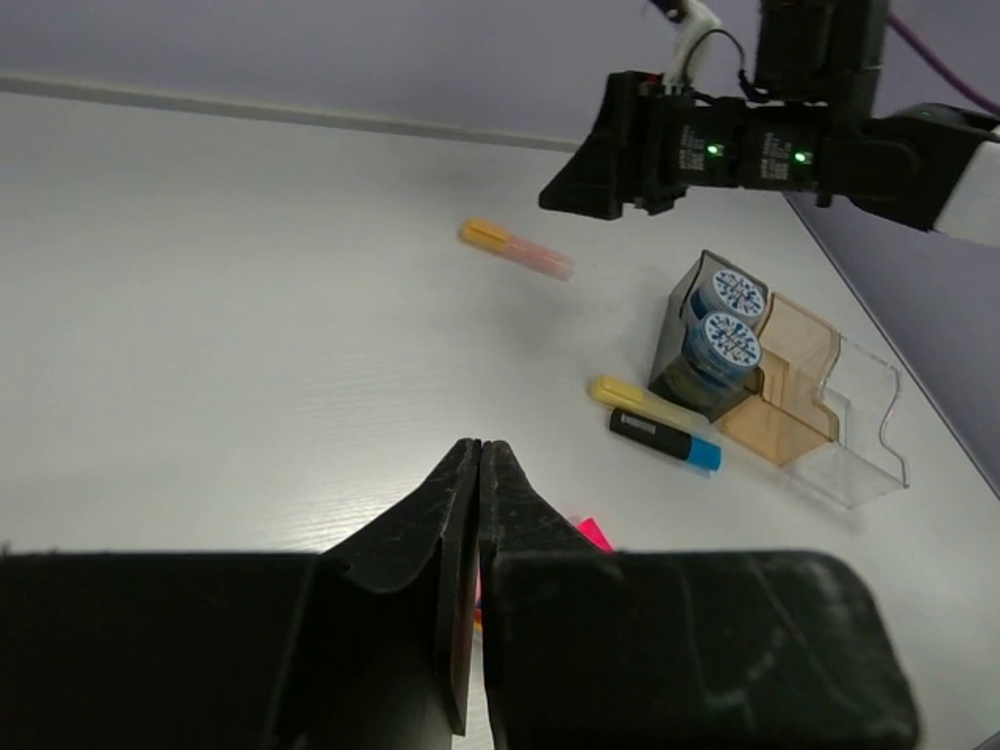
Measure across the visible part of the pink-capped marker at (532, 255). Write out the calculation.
Actual size ~ 11.7 cm
Endpoints: (463, 226), (571, 271)
Apparent size = sqrt((571 - 463)**2 + (271 - 226)**2) = 117 px
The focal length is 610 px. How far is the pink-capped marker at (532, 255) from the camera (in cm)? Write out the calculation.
Distance from the camera = focal length * actual size / apparent size = 610 * 11.7 / 117 = 61.0 cm
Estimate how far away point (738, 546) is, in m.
0.510
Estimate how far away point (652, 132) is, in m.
0.416
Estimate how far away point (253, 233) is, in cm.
50.1
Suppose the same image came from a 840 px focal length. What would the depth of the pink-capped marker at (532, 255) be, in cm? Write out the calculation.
Distance from the camera = focal length * actual size / apparent size = 840 * 11.7 / 117 = 84.0 cm
